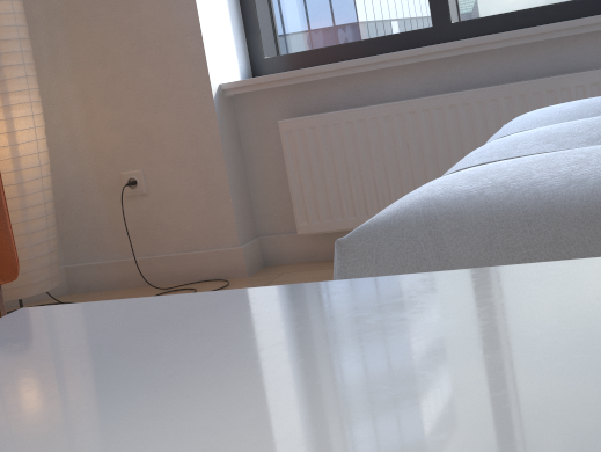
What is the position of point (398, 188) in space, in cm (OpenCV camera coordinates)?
(29, -11, 302)

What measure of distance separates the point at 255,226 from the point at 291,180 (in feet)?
0.85

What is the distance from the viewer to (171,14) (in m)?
3.11

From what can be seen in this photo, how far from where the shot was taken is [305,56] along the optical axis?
335cm

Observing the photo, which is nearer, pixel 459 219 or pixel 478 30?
pixel 459 219

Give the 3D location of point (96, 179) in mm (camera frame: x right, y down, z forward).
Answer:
(-664, -153, 3307)

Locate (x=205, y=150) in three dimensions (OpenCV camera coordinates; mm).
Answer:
(-294, -235, 3158)

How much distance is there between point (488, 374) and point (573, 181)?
2.27 ft

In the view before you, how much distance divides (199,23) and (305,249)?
777 millimetres

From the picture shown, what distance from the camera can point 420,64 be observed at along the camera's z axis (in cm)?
304

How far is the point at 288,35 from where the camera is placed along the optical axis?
3.48 meters

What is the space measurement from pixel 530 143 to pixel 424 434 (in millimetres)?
1167

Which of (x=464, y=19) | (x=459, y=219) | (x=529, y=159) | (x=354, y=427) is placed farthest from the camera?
(x=464, y=19)

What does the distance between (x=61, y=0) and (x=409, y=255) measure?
242cm

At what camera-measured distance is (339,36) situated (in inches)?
135

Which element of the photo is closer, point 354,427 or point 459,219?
point 354,427

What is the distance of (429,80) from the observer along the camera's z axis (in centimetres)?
304

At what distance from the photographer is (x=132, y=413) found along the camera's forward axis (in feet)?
1.58

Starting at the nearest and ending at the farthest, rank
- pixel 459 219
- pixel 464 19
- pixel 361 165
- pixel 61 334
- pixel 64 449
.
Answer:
pixel 64 449 → pixel 61 334 → pixel 459 219 → pixel 361 165 → pixel 464 19

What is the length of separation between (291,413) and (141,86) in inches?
112

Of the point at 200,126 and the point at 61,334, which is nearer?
the point at 61,334

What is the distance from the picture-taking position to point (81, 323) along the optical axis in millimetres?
701

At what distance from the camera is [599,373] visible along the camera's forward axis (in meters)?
0.43
